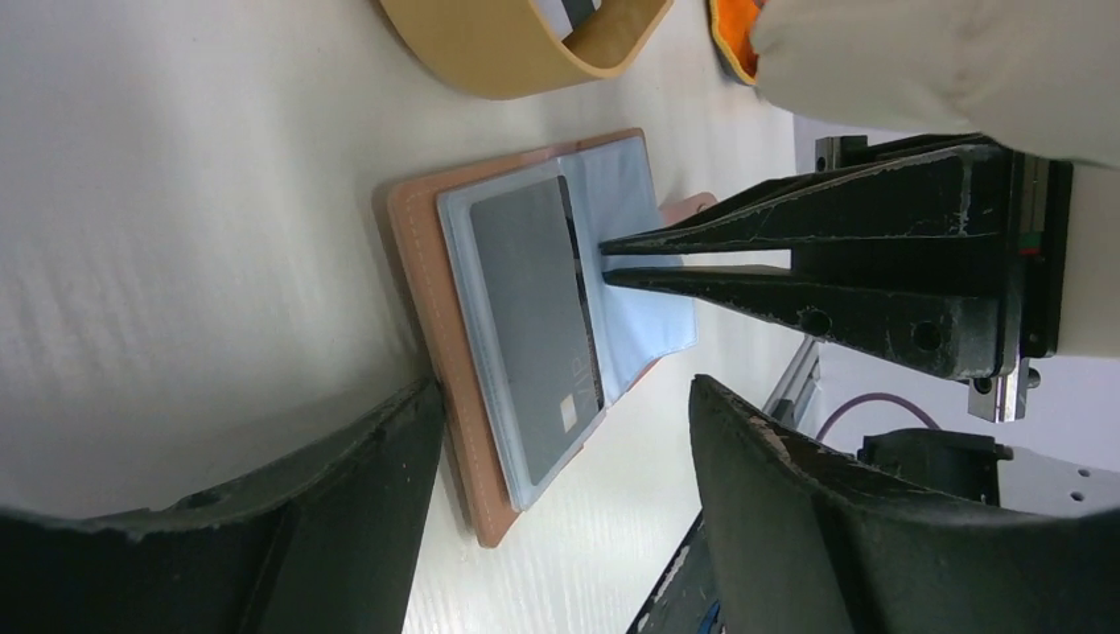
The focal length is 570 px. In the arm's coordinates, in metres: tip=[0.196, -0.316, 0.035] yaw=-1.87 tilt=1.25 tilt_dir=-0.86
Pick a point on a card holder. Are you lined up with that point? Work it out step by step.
Card holder: at (420, 285)
Spot straight below the gripper: (499, 387)
Gap right in the image ~ -0.028 m
Gap up in the image ~ 0.027 m
Image right, in the arm's axes = (cos(yaw), sin(yaw)) = (cos(-1.87), sin(-1.87)) = (-0.295, -0.956)
Image up, in the arm's axes = (-sin(yaw), cos(yaw)) = (0.956, -0.295)
Move = gap right * image right + gap up * image up = -0.028 * (-0.295, -0.956) + 0.027 * (0.956, -0.295) = (0.034, 0.019) m
Target = tip + move = (0.196, -0.316) + (0.034, 0.019) = (0.230, -0.297) m
Distance to move = sqrt(0.034**2 + 0.019**2) = 0.039 m
Lined up (within 0.02 m)? 0.039 >= 0.02, so no
